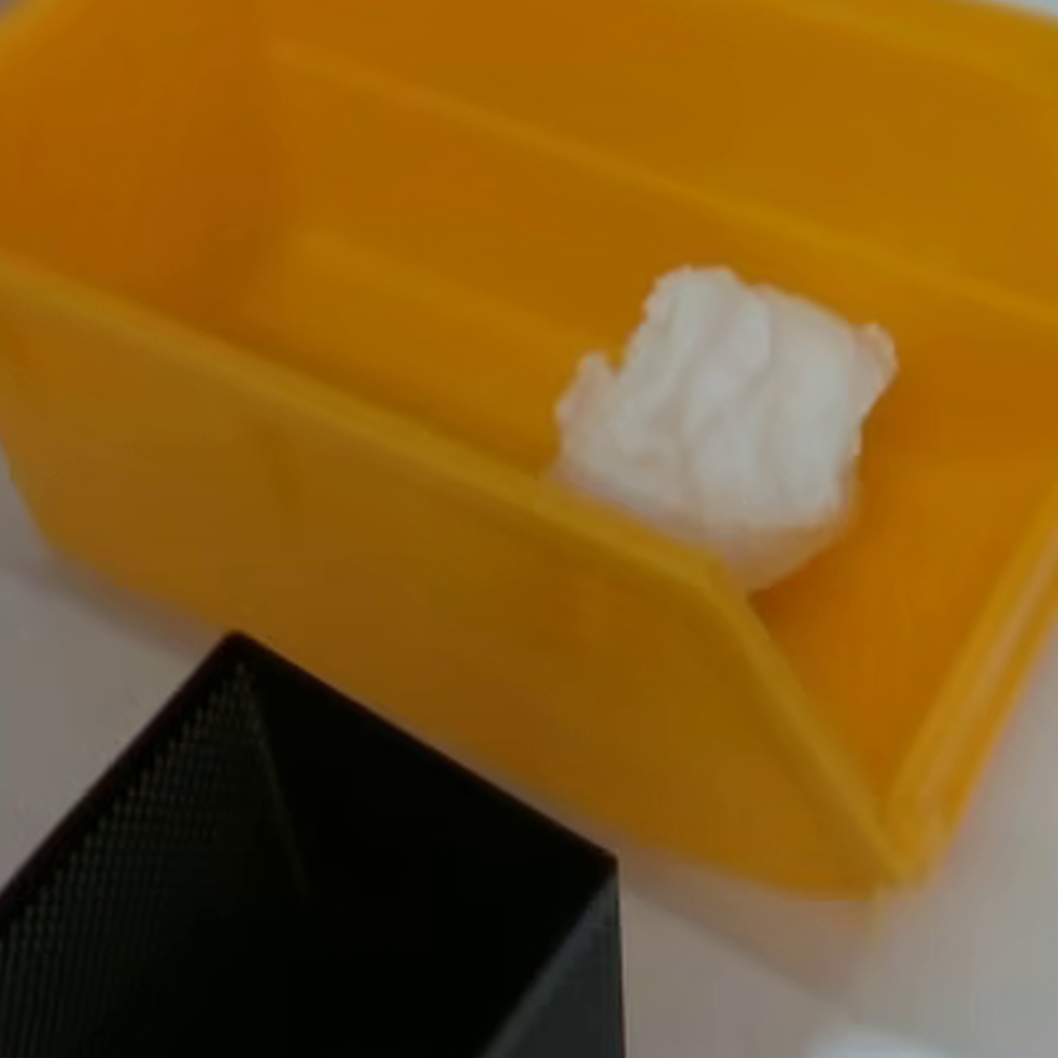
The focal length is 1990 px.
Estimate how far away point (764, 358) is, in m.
0.386
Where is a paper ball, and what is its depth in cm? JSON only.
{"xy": [725, 427], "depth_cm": 38.3}
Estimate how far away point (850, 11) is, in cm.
36.8
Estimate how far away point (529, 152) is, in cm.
43.4
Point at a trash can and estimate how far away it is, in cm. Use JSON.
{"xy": [368, 201], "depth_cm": 47.4}
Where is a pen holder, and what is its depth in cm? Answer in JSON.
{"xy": [316, 987], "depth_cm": 36.2}
